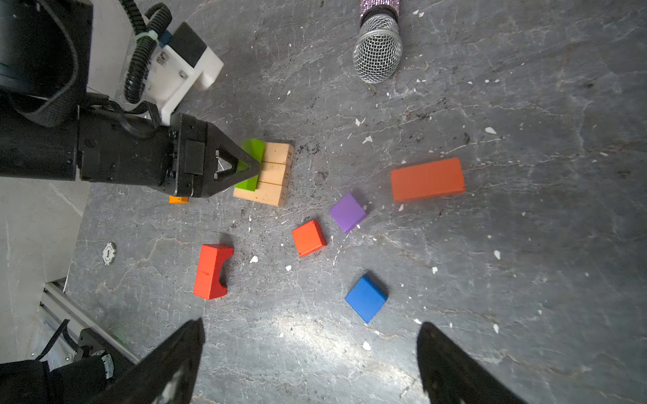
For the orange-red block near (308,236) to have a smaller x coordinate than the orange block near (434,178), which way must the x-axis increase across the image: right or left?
Right.

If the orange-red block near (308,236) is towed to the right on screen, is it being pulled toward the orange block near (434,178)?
Yes.

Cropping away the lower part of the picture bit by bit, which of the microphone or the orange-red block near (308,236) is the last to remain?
The microphone.

